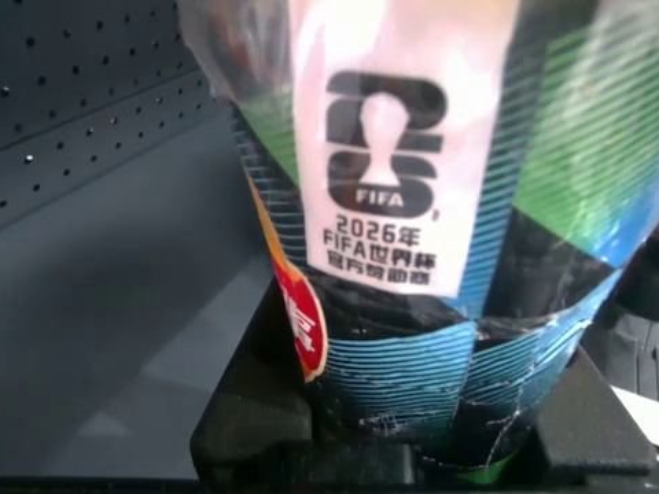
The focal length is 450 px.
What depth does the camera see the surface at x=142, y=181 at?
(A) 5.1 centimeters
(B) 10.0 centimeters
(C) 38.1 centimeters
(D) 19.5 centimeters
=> C
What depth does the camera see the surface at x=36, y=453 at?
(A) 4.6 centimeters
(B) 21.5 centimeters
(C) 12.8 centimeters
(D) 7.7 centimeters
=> B
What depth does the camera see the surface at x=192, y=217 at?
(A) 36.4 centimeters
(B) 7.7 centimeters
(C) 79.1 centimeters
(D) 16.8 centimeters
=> A
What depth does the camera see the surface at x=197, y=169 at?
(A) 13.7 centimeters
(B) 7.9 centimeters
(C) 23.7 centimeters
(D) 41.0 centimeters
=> D
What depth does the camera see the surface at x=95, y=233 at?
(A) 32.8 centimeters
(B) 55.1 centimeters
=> A
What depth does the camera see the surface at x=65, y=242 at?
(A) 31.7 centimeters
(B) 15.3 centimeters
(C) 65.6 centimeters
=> A
